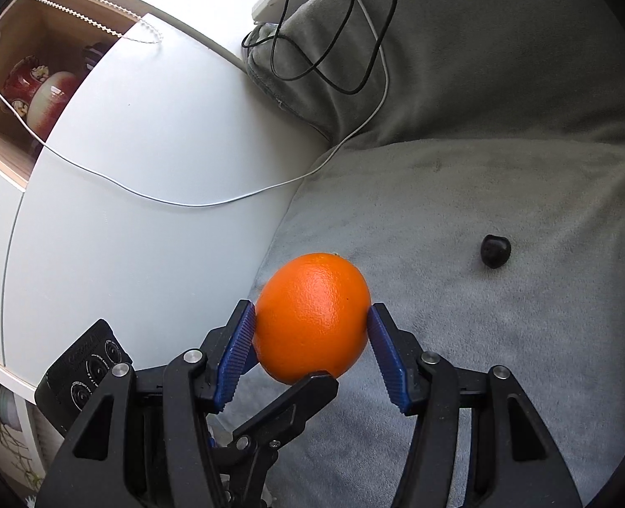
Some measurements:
How far off is point (238, 48) from whoever took this picture in centimetres? 28 centimetres.
How far is point (226, 379) from where the picture was taken in centimetres? 8 centimetres.
How far away does point (126, 111) sit from the point where this was shot in centimetres? 23 centimetres.
What's the range from the camera to point (291, 63) in centimetres? 24 centimetres.
how far is point (107, 303) from point (291, 63) in real life
Give it in centimetres. 39 centimetres.
What's the z-distance of point (408, 181) from the camera in centimetres? 25 centimetres.
